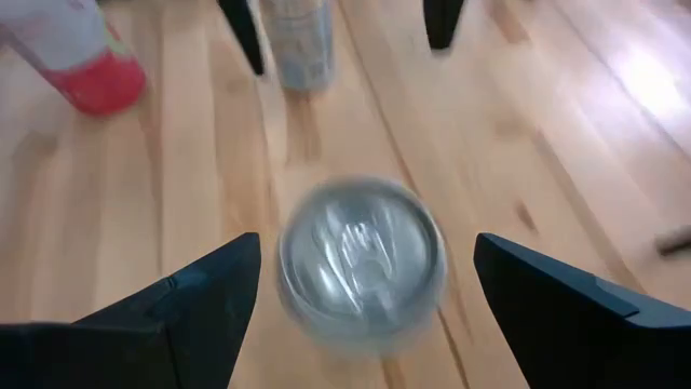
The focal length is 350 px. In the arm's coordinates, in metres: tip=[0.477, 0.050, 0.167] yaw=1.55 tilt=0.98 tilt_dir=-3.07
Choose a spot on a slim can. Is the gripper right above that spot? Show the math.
Slim can: at (58, 32)
Going straight down, the gripper lands at: (387, 347)
Gap right in the picture ~ -0.214 m
Gap up in the picture ~ 0.183 m
Picture right, in the arm's axes = (cos(yaw), sin(yaw)) = (cos(1.55), sin(1.55)) = (0.021, 1.000)
Picture up, in the arm's axes = (-sin(yaw), cos(yaw)) = (-1.000, 0.021)
Move = gap right * picture right + gap up * picture up = -0.214 * (0.021, 1.000) + 0.183 * (-1.000, 0.021) = (-0.187, -0.210) m
Target = tip + move = (0.477, 0.050) + (-0.187, -0.210) = (0.290, -0.160) m
Distance to move = sqrt((-0.187)**2 + (-0.210)**2) = 0.281 m
Lined up (within 0.02 m)? 0.281 >= 0.02, so no
